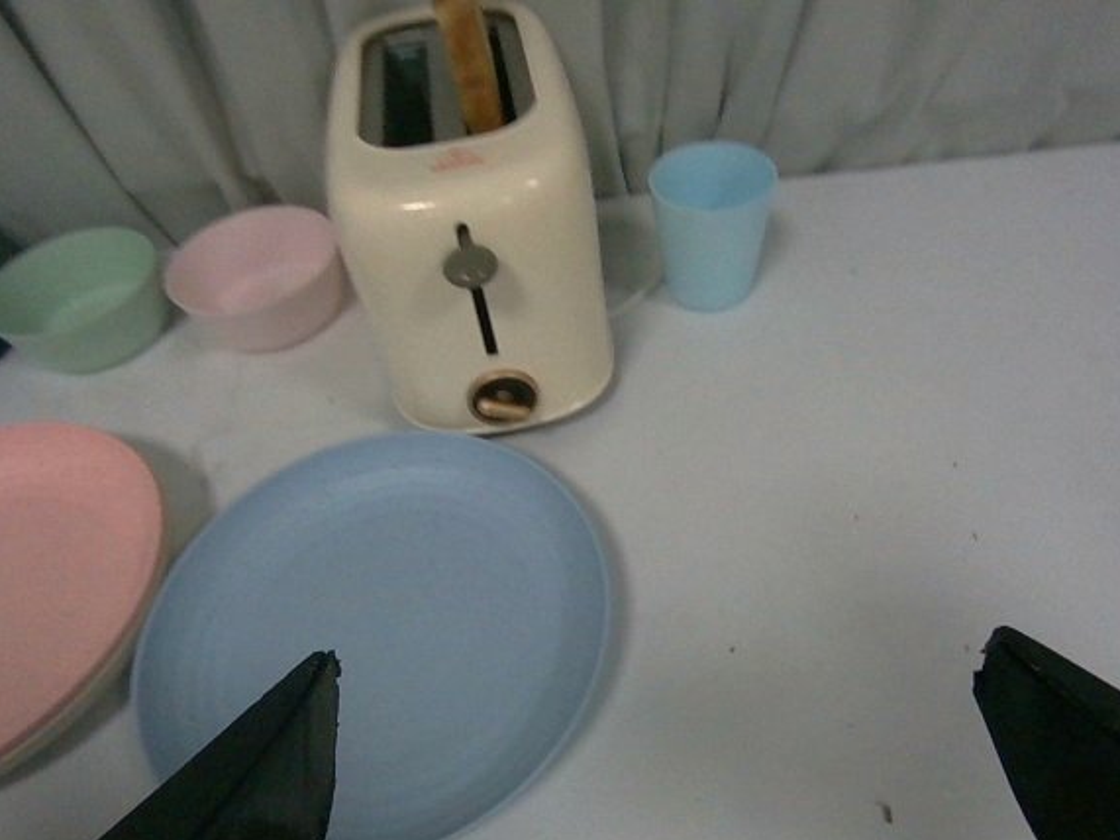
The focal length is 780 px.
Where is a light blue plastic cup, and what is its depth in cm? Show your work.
Pixel: (711, 187)
Opposite edges: (712, 142), (712, 311)
Size in pixels = 311 − 142 = 169 px
True size ≈ 10.5 cm
Depth = focal length × true size / size in pixels = 780 × 10.5 / 169 = 48.5 cm
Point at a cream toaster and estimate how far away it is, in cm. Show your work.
Pixel: (467, 230)
Opposite edges: (339, 239), (593, 200)
Size in pixels = √((593 − 339)² + (239 − 200)²) = 257 px
True size ≈ 12.2 cm
Depth = focal length × true size / size in pixels = 780 × 12.2 / 257 = 37.0 cm
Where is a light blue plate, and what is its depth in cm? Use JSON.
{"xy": [428, 558], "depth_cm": 41.2}
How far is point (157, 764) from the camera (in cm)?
33.9
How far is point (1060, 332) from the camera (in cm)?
47.8
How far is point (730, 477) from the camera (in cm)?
43.2
